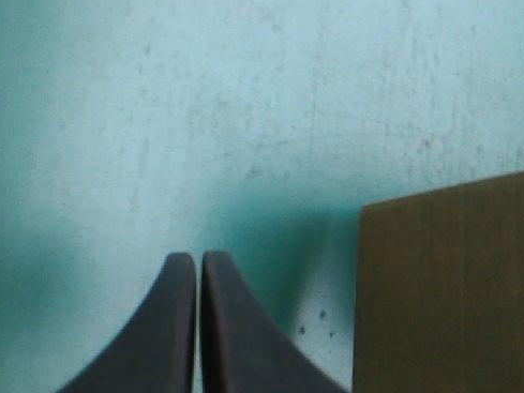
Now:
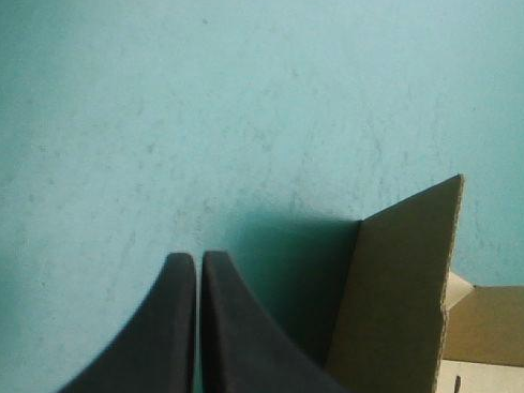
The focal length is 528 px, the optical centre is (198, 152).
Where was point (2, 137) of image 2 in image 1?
out of view
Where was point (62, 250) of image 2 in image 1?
[73, 167]
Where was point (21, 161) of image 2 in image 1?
[12, 83]
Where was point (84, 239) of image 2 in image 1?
[94, 153]
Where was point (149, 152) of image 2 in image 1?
[146, 52]
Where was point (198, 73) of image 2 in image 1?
out of view
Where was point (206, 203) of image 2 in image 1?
[218, 97]
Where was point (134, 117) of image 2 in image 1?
[123, 17]
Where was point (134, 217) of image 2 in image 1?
[143, 123]
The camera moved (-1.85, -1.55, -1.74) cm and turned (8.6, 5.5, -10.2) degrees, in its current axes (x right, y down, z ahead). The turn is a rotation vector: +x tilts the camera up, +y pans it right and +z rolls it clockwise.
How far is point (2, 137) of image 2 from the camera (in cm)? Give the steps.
In image 1: out of view, so can't triangulate
Estimated depth: about 24.2 cm
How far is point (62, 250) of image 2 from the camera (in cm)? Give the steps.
In image 1: (73, 167)
Lens distortion: small
Without the rotation = (73, 167) rotated by (-8.6, -5.5, 10.2) degrees = (8, 220)
Disparity in x = 8 - 62 = -54 px
Pixels from centre = 8 - 198 = -190 px
Depth = (focal length * move right - pixels from centre * move ahead) / disparity = (528 * (-1.85) - (-190) * (-1.74)) / (-54) = (-976.8 - 330.6) / (-54) = -1307.4 / (-54) = 24.2 cm
